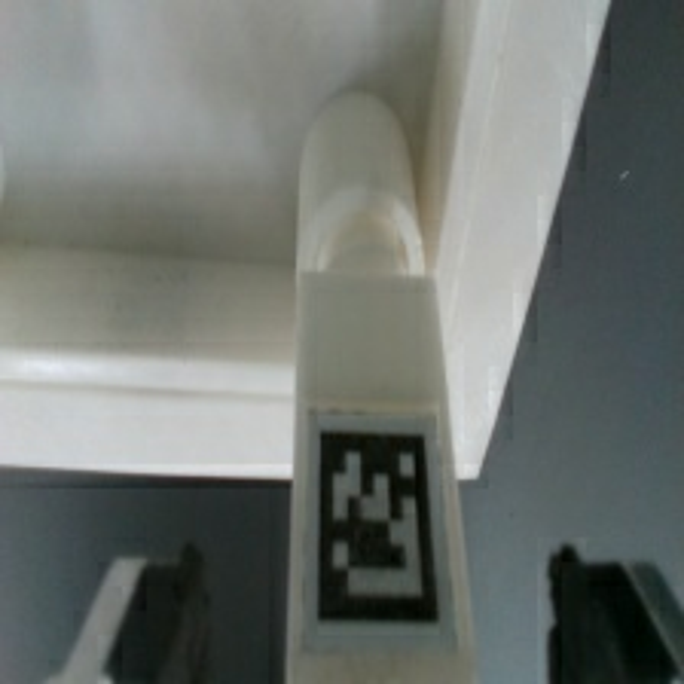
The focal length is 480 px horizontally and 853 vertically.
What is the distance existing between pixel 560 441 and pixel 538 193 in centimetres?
10.4

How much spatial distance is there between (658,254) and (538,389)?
47 mm

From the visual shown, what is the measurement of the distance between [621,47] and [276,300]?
0.351ft

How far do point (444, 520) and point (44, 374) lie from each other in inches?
4.47

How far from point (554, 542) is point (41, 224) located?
0.222 meters

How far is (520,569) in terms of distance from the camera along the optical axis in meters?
0.239

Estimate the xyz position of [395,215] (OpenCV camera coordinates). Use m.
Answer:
(0.012, -0.017, 0.121)

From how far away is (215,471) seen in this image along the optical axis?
0.501 ft

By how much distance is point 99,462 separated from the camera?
149 mm

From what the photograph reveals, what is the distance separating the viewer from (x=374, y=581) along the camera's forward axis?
8.6 cm

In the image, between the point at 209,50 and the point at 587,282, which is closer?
the point at 209,50

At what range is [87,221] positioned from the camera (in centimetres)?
14.6

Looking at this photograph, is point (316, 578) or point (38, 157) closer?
point (316, 578)

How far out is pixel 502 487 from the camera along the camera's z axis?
212mm

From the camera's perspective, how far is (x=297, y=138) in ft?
0.455

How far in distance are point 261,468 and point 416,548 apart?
0.250ft

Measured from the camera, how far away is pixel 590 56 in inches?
4.08

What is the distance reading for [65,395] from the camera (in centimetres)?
13.9

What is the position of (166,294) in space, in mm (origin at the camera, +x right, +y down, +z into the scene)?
(-55, -7, 146)

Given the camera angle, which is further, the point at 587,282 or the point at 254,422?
the point at 587,282

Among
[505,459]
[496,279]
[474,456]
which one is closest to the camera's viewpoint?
[496,279]

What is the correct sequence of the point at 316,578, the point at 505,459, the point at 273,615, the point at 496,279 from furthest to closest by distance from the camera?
1. the point at 273,615
2. the point at 505,459
3. the point at 496,279
4. the point at 316,578

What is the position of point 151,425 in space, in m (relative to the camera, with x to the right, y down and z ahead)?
(-0.059, 0.015, 0.145)
